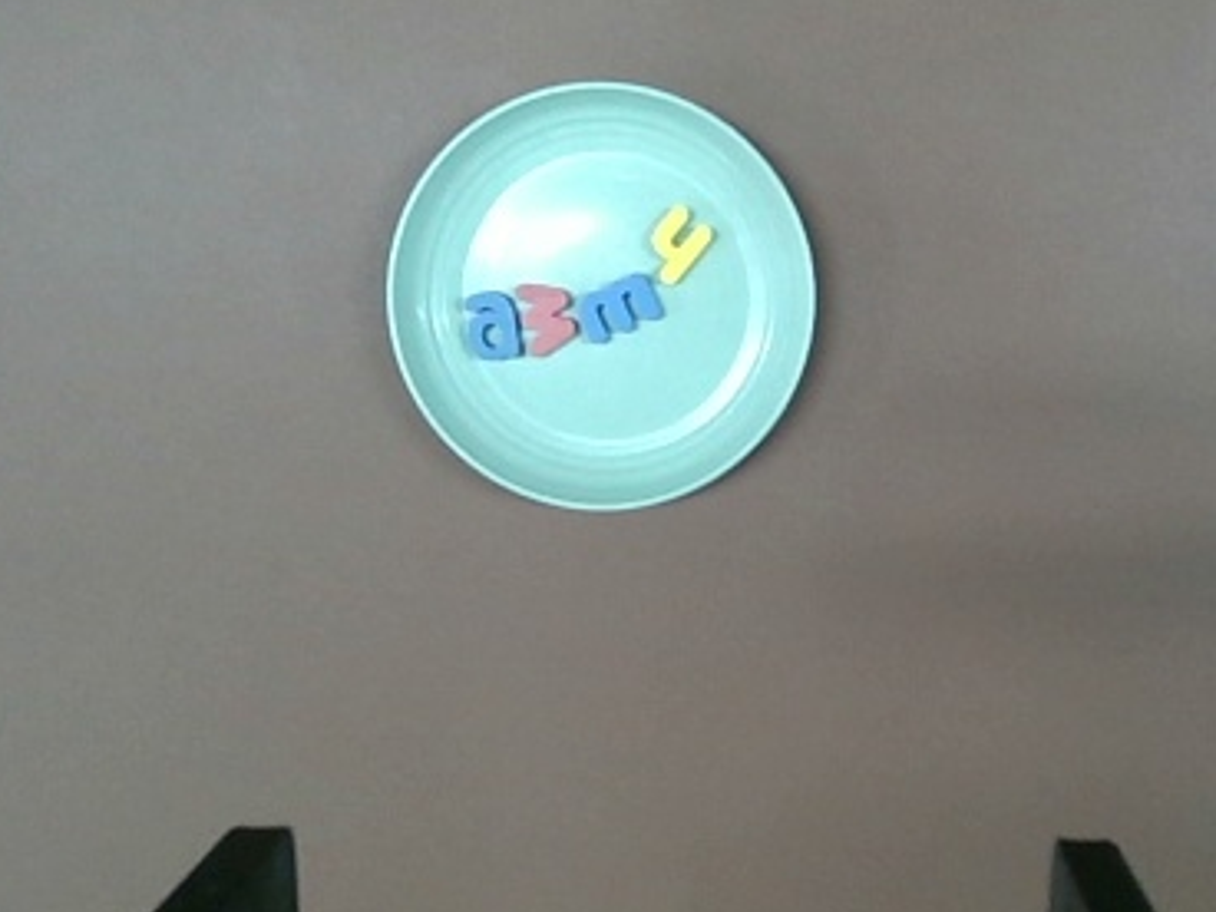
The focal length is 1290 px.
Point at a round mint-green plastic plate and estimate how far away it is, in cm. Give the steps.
Pixel: (596, 351)
Endpoints: (388, 295), (814, 295)
Size in pixels = 814 - 388 = 426 px
Physical size ≈ 19.9 cm
Depth = focal length · physical size / size in pixels = 1290 · 19.9 / 426 = 60.3 cm
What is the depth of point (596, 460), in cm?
62.0
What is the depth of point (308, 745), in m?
0.646
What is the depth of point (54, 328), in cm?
61.7
